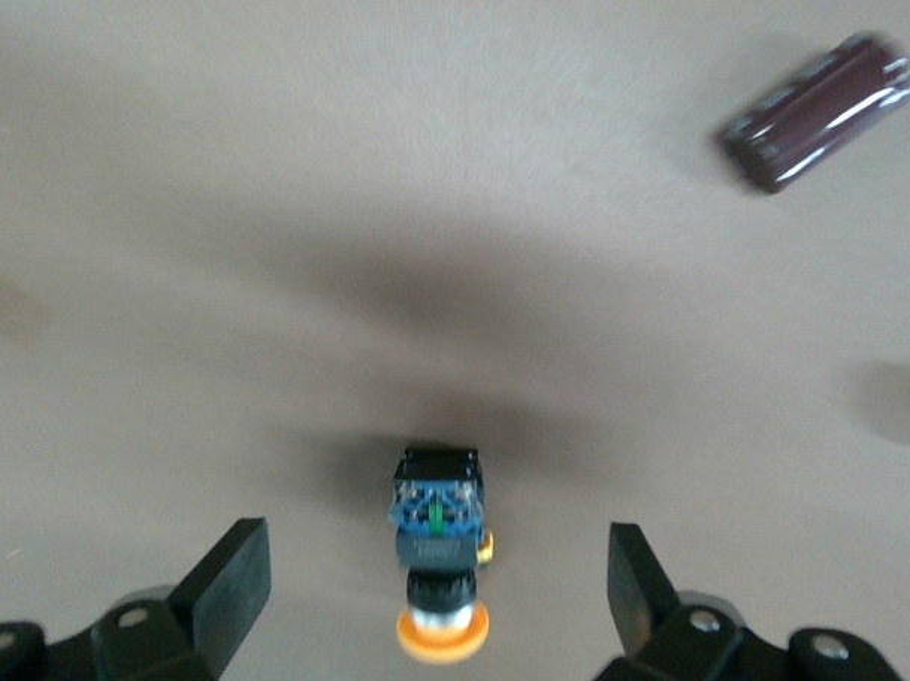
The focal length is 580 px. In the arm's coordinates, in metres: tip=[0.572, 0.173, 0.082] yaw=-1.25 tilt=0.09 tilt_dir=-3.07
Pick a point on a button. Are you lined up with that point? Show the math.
Button: pixel (438, 563)
Where the gripper would land: (458, 426)
Error right in the picture ≈ -0.007 m
Error up in the picture ≈ -0.047 m
Picture right, in the arm's axes = (cos(yaw), sin(yaw)) = (cos(-1.25), sin(-1.25)) = (0.315, -0.949)
Picture up, in the arm's axes = (-sin(yaw), cos(yaw)) = (0.949, 0.315)
Move = error right × picture right + error up × picture up = -0.007 × (0.315, -0.949) + (-0.047) × (0.949, 0.315) = (-0.047, -0.008) m
Target = tip + move = (0.572, 0.173) + (-0.047, -0.008) = (0.525, 0.165) m
Distance to move = √((-0.047)² + (-0.008)²) = 0.048 m
Lined up (within 0.02 m)? 0.048 ≥ 0.02, so no
